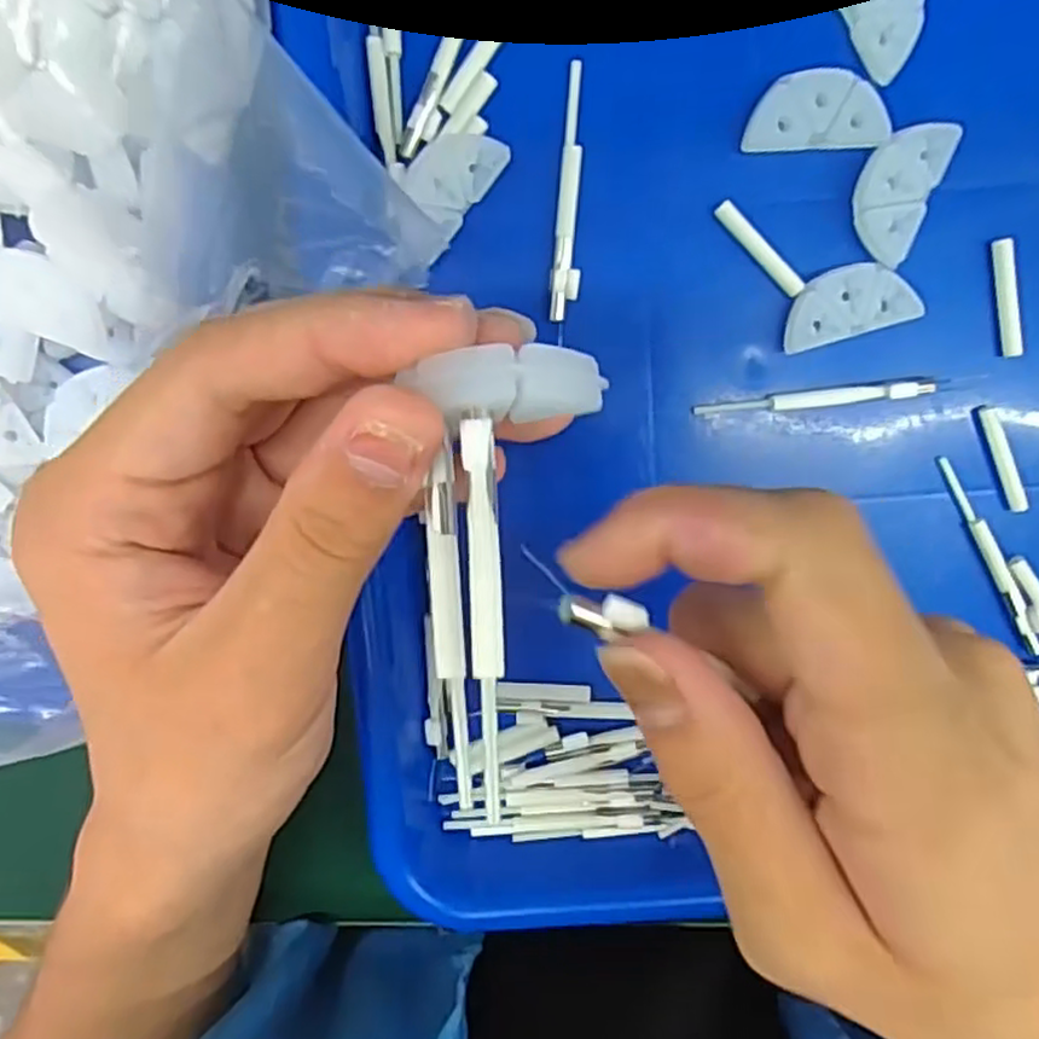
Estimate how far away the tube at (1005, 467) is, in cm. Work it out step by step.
Edges: (984, 407), (1020, 513)
Real size ≈ 3.4 cm
Apparent size = √((1020 − 984)² + (513 − 407)²) = 112 px
Focal length ≈ 810 px
Depth = focal length × real size ÷ apparent size = 810 × 3.4 ÷ 112 = 24.6 cm
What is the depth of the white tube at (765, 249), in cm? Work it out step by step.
Edges: (718, 205), (799, 294)
Real size ≈ 3.5 cm
Apparent size = √((799 − 718)² + (294 − 205)²) = 120 px
Depth = focal length × real size ÷ apparent size = 810 × 3.5 ÷ 120 = 23.6 cm
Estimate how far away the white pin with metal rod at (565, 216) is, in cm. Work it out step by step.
Edges: (568, 72), (565, 318)
Real size ≈ 7.0 cm
Apparent size = √((568 − 565)² + (318 − 72)²) = 246 px
Depth = focal length × real size ÷ apparent size = 810 × 7.0 ÷ 246 = 23.0 cm
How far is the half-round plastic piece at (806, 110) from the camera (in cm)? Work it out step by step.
Edges: (744, 129), (892, 123)
Real size ≈ 4.1 cm
Apparent size = √((892 − 744)² + (129 − 123)²) = 148 px
Depth = focal length × real size ÷ apparent size = 810 × 4.1 ÷ 148 = 22.4 cm
